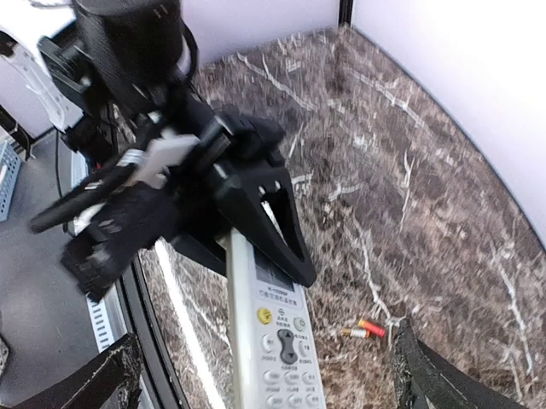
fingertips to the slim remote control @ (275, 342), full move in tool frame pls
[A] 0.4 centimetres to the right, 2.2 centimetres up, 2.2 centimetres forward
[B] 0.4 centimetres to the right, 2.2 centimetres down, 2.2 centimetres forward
B

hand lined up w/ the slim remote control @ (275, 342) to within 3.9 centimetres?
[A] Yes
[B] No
A

